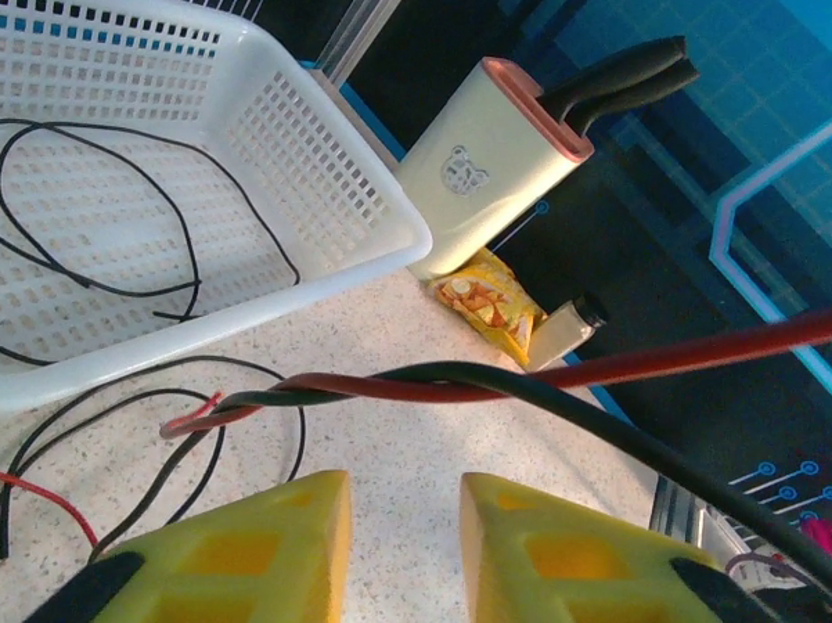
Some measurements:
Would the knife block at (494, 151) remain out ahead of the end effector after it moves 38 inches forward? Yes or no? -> No
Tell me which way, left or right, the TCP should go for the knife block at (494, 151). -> Right, no doubt.
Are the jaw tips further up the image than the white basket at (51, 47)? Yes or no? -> No.
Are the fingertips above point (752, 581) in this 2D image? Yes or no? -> Yes.
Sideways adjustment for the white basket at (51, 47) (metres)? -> That's 0.237 metres to the left.
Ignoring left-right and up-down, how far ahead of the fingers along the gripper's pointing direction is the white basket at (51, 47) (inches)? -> That'd be 12.6 inches.
